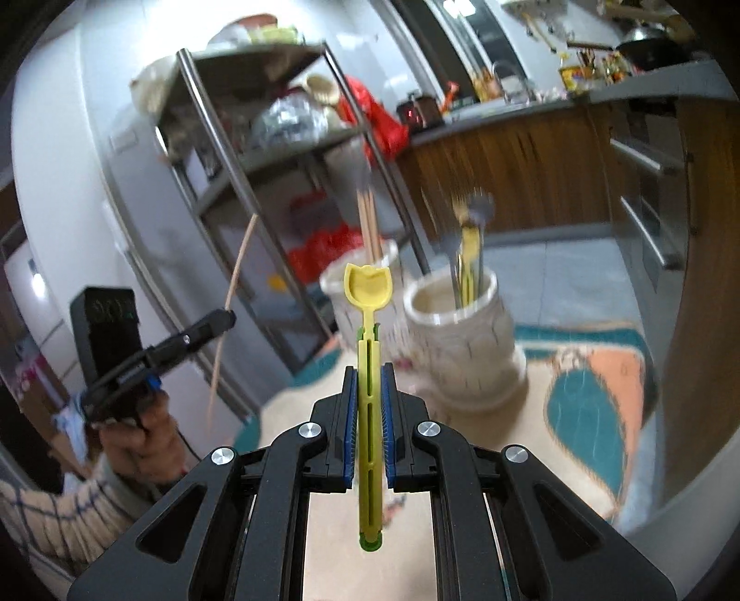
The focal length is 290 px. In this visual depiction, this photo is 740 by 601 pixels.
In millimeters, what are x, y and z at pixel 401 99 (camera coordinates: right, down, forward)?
(225, -1507, 1680)

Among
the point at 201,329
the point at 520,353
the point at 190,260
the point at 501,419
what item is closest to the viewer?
the point at 201,329

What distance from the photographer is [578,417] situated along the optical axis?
0.186m

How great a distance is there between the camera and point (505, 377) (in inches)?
9.35

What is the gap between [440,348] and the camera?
214mm

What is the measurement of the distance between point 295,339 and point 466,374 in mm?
946

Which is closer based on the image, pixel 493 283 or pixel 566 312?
pixel 493 283

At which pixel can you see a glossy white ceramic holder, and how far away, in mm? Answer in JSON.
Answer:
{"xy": [463, 333], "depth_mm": 204}

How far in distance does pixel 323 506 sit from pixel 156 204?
0.933m

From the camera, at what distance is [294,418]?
1.151 feet

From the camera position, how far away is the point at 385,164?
3.083ft

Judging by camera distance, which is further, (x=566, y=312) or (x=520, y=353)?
(x=566, y=312)

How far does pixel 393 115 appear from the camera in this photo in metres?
1.633

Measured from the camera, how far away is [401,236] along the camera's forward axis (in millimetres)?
1013

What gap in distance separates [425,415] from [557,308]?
1.179 metres

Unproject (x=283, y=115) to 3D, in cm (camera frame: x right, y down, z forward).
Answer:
(-22.9, -50.0, 60.4)

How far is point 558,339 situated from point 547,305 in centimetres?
94.0

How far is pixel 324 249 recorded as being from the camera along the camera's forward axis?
2.703 feet
